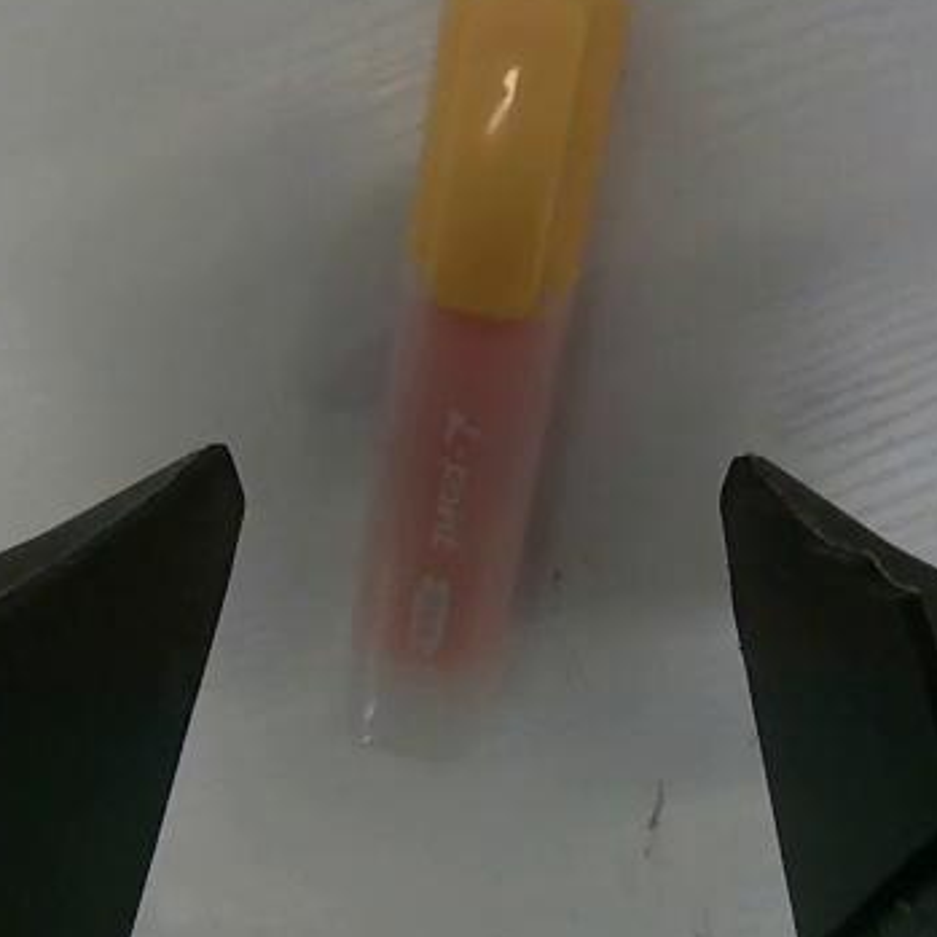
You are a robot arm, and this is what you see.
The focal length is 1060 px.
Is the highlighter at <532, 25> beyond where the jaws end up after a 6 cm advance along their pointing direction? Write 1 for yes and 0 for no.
0
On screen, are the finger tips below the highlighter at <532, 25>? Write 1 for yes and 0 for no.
1
